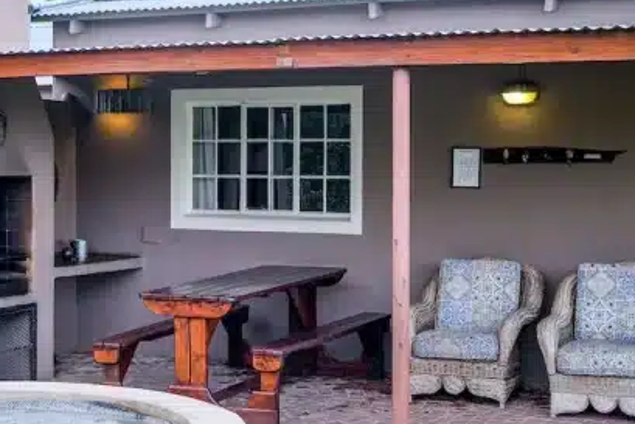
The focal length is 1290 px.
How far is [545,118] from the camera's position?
9179 mm

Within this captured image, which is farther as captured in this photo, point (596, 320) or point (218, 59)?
point (596, 320)

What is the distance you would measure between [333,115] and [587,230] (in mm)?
2105

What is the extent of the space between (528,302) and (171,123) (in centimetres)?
330

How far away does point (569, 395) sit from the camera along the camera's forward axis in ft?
26.4

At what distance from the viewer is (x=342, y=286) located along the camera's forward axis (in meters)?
9.85

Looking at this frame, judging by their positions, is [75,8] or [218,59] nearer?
[218,59]

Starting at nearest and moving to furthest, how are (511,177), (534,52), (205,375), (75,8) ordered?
1. (534,52)
2. (205,375)
3. (511,177)
4. (75,8)

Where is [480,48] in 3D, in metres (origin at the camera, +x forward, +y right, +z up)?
(6.60, 0.82, 0.82)

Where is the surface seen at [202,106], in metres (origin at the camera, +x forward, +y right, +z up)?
(10.34, -0.92, 0.85)

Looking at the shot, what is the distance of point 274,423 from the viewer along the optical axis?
754 cm

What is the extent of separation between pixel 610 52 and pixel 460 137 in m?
3.03

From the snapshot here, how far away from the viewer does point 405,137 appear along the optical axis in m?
6.60

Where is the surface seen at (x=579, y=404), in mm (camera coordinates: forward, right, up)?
(8044, 1598, -1178)

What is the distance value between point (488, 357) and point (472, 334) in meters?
0.23

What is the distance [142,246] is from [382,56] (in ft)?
14.2

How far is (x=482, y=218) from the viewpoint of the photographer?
939cm

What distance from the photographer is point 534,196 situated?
30.4ft

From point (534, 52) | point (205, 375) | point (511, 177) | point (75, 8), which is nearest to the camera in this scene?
point (534, 52)

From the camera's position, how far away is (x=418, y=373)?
8.51 meters

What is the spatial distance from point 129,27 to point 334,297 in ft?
9.71

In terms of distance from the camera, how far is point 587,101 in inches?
357

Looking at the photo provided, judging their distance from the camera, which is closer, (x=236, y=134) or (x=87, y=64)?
(x=87, y=64)
